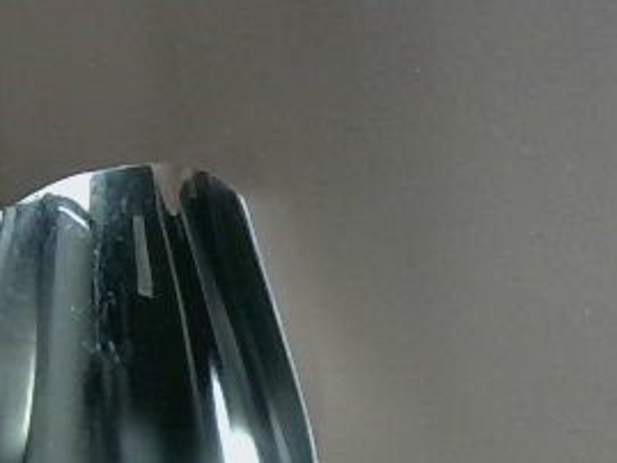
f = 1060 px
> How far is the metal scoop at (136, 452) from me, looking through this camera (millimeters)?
I'd say 304 millimeters.
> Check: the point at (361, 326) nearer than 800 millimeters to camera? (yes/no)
Yes.
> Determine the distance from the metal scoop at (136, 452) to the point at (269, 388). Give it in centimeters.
I'd say 4.1 centimeters.
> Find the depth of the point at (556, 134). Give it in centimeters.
31.6 centimeters or so.
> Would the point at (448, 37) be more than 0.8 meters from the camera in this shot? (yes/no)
No.
